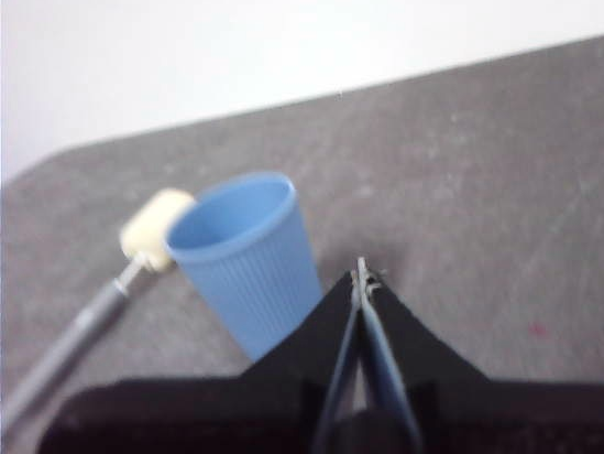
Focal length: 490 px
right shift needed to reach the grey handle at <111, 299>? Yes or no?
No
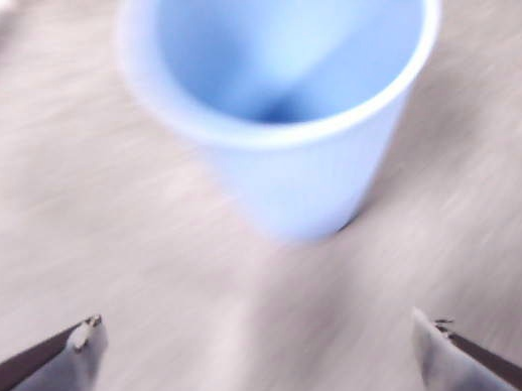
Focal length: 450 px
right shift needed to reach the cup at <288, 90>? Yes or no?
Yes
